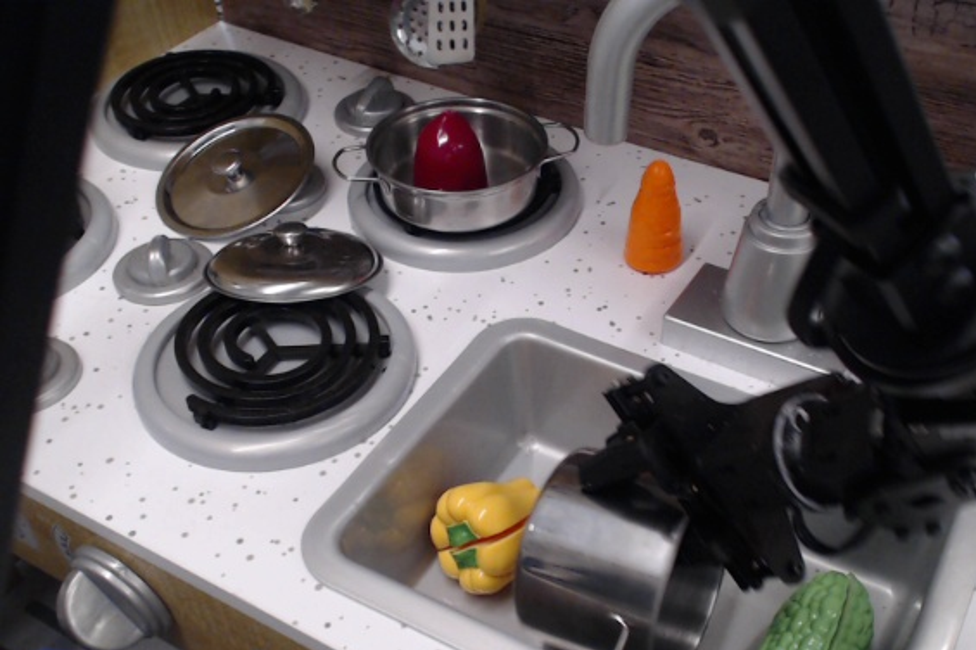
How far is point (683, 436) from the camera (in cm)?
38.7
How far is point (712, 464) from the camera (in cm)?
37.9
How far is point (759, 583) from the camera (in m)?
0.42
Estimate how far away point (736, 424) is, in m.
0.39
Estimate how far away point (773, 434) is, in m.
0.35
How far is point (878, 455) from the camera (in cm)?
32.4
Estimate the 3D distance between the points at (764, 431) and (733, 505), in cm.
3.4
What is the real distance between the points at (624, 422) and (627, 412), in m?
0.006
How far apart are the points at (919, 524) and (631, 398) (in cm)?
11.4
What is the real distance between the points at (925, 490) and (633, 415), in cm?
12.1
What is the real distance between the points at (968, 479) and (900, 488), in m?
0.02
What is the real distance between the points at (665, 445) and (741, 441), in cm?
4.0
